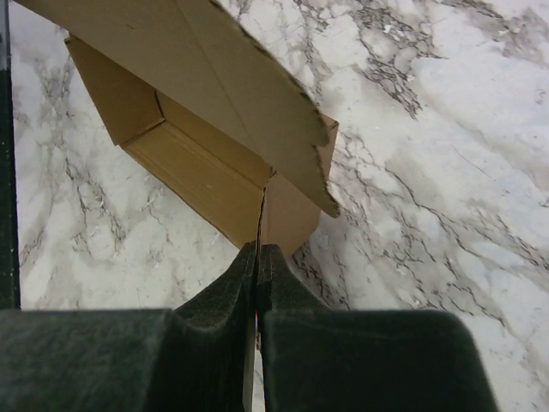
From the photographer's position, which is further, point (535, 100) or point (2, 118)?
point (2, 118)

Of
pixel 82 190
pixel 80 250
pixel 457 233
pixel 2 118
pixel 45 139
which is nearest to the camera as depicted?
pixel 457 233

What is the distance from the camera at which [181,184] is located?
25.4 centimetres

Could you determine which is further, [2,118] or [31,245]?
[2,118]

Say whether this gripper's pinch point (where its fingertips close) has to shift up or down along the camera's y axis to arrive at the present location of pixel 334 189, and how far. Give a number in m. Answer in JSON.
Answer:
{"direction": "up", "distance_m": 0.032}

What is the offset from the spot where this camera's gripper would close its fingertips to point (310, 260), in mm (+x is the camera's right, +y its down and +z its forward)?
(32, 20, 94)

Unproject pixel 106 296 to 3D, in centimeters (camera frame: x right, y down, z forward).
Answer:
(-14.2, 7.5, 28.1)

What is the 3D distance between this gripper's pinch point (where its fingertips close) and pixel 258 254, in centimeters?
2.1

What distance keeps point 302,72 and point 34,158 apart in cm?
29.8

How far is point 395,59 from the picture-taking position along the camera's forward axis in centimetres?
27.5

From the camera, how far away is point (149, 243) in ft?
0.938

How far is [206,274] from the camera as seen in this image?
263mm

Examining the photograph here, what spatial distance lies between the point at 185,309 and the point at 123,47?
12.6 cm

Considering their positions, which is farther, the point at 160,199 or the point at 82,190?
the point at 82,190

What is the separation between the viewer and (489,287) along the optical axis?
20.7cm

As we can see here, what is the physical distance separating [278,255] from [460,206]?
16.1cm

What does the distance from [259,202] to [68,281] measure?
0.194 m

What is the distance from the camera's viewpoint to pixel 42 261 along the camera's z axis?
0.313m

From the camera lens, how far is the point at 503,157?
0.229 metres

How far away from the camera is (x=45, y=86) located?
0.394 meters

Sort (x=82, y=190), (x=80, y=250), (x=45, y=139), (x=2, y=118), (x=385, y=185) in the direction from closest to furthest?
(x=385, y=185) → (x=80, y=250) → (x=82, y=190) → (x=45, y=139) → (x=2, y=118)

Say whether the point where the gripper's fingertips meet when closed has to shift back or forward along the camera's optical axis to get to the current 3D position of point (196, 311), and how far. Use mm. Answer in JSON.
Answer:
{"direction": "back", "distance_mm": 73}

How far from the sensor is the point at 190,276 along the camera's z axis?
0.266m

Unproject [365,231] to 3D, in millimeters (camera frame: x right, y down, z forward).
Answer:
(64, 17, 239)

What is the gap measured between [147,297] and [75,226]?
4.34 inches

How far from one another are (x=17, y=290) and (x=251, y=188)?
0.813 ft

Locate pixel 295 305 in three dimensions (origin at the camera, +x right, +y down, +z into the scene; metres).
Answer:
(0.005, 0.023, 0.081)
